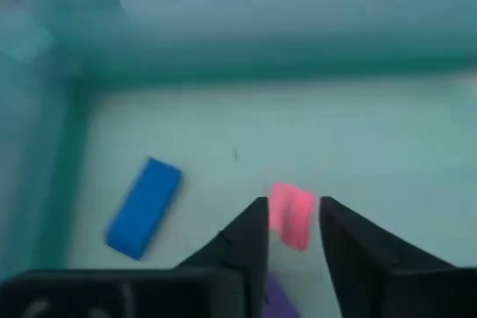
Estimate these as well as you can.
Determine if the end effector, advanced 8.1 centimetres along its pointing direction, would still be short of the blue eraser at (144, 207).
A) Yes
B) No
=> B
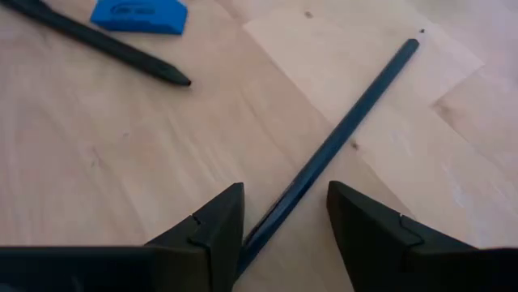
Determine if the end effector, advanced 2.7 centimetres along its pointing direction, would still be short of the blue eraser.
A) No
B) Yes
=> B
